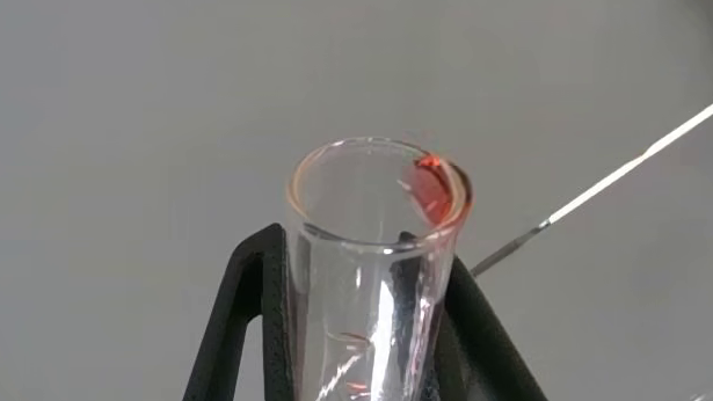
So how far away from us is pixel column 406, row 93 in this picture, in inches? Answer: 16.8 in.
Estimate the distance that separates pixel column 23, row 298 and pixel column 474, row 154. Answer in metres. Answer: 0.274 m.
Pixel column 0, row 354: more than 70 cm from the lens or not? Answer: Nope.
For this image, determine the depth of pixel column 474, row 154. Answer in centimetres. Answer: 42.4 cm.
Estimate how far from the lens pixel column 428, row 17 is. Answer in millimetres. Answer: 430 mm.
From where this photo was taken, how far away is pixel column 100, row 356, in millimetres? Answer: 420 mm.
